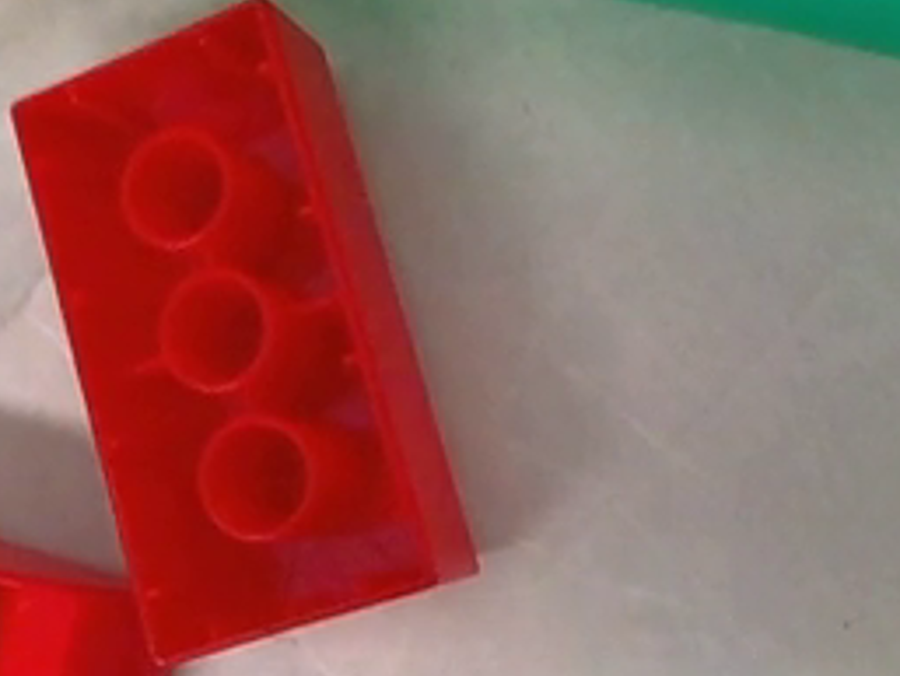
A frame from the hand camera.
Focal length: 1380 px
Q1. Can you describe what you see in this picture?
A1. A red plastic toy brick lies with its hollow underside facing up on a pale greyish surface, with part of another red object at the lower left and something green at the top right.

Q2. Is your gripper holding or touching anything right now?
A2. No gripper can be seen in the photo, and nothing appears to be held.

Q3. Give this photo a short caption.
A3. Upside-down red toy brick

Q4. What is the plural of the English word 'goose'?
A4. Geese

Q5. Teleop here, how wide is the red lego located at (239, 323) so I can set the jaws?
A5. 3.5 cm.

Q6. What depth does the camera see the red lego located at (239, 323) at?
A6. 14.7 cm.

